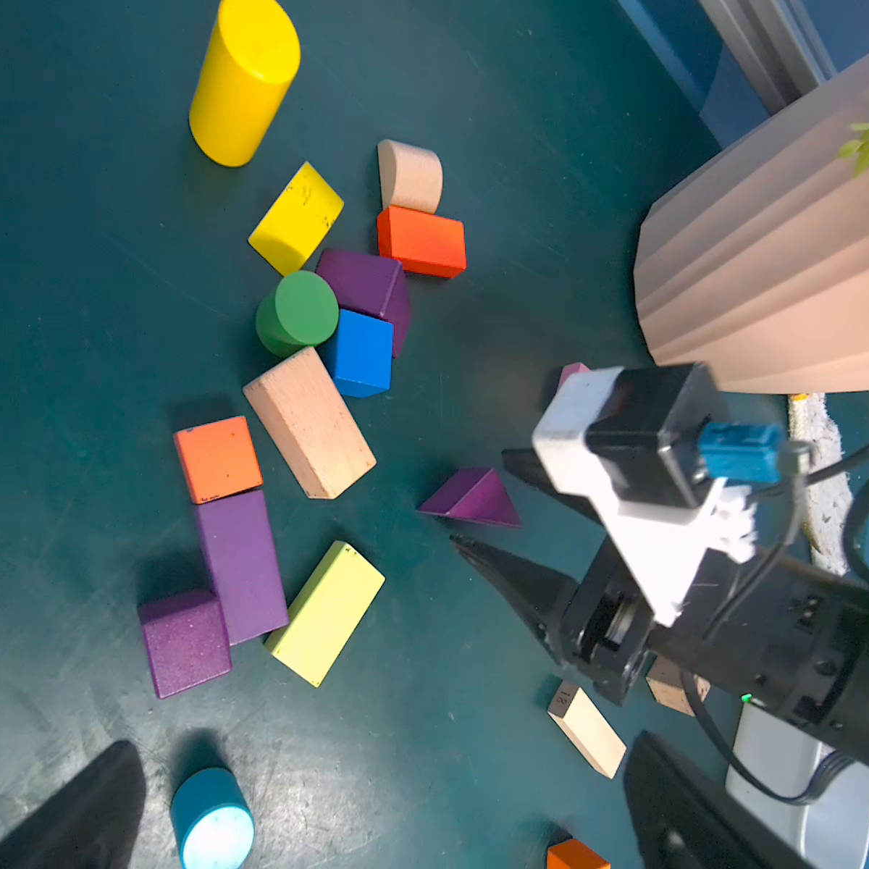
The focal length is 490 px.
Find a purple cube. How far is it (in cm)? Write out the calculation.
Position in the image: (234, 520)
Endpoints: (228, 497), (256, 637)
Size in pixels = sqrt((256 - 228)^2 + (637 - 497)^2) = 143 px
Real size ≈ 5.9 cm
Depth = focal length * real size / size in pixels = 490 * 5.9 / 143 = 20.2 cm
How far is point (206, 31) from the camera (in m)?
0.218
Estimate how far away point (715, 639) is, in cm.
18.3
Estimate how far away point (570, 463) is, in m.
0.155
